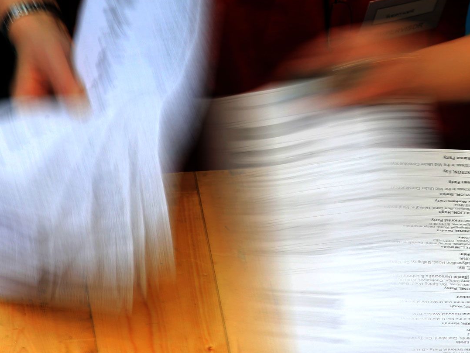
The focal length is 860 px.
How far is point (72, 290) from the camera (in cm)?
77.6
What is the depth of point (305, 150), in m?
0.726
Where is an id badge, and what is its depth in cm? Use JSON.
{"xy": [409, 10], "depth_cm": 97.7}
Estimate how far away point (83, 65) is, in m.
0.775
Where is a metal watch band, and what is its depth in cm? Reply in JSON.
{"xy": [27, 10], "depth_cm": 83.1}
